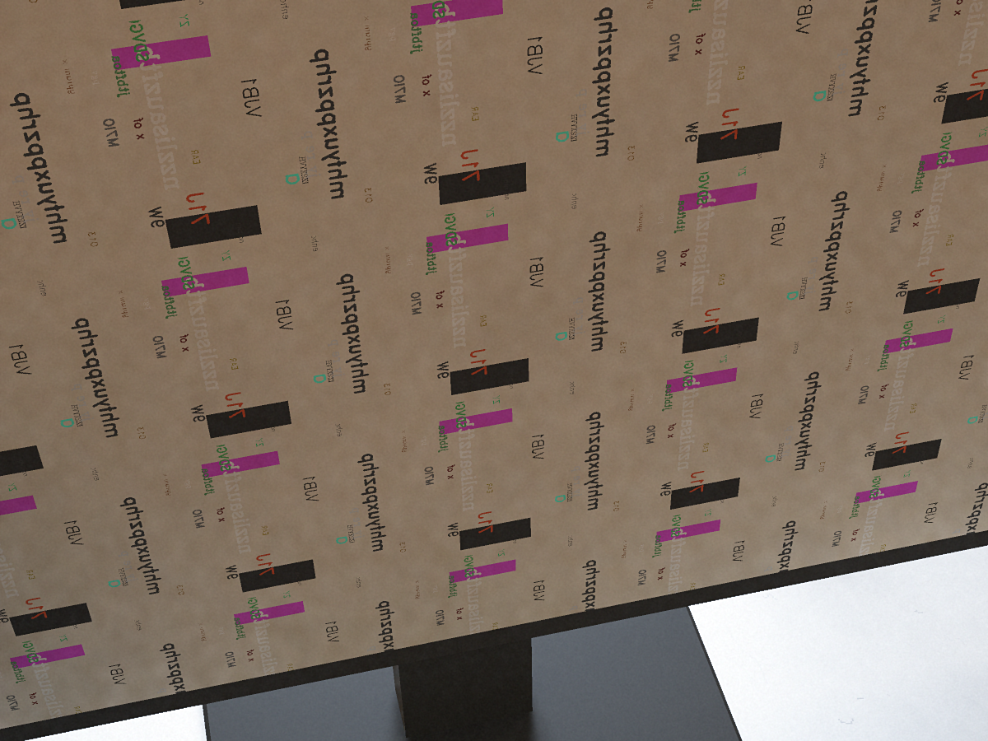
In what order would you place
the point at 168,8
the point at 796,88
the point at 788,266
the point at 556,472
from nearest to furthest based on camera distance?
the point at 168,8 → the point at 796,88 → the point at 788,266 → the point at 556,472

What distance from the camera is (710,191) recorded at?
20.17 inches

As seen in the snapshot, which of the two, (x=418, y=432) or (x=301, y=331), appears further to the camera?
(x=418, y=432)

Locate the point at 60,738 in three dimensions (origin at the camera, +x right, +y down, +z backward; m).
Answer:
(-0.187, 0.159, -0.710)

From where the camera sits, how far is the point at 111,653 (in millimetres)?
598

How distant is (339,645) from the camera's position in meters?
0.625

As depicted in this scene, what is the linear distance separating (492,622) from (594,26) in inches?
10.38

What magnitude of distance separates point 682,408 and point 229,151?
19.8 centimetres

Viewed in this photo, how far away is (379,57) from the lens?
452 millimetres

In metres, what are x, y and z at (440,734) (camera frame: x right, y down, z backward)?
(-0.023, 0.154, -0.695)

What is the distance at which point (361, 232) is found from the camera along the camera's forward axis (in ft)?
1.614

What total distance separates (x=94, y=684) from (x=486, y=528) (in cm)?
15.7

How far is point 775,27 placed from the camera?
18.72 inches

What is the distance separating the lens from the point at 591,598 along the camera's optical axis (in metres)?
0.641

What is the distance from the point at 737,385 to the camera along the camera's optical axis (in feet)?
1.891

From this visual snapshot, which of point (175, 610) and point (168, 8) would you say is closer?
point (168, 8)

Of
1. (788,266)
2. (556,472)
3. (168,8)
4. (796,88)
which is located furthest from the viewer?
(556,472)

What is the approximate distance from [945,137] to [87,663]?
35.1 cm

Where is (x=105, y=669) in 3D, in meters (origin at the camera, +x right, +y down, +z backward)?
(-0.142, 0.110, -0.603)

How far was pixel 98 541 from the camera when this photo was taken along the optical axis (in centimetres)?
55.6

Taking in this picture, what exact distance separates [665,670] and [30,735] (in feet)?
0.877

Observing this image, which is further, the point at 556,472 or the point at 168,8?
the point at 556,472

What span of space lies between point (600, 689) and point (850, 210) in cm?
26.9
